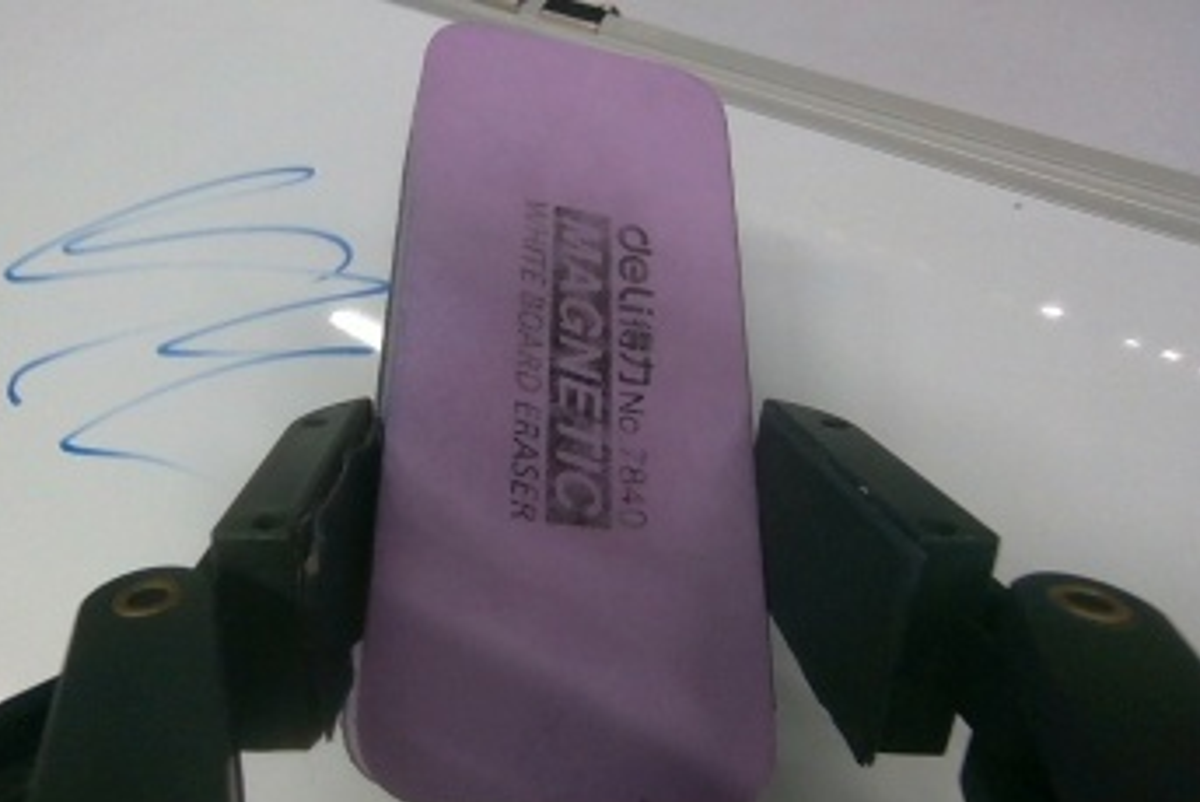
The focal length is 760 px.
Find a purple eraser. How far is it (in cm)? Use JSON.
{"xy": [565, 684], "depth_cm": 8.3}
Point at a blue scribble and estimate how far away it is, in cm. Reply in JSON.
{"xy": [131, 239], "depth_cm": 19.9}
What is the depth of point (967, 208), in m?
0.170
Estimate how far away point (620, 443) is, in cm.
9.3
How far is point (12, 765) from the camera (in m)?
0.060
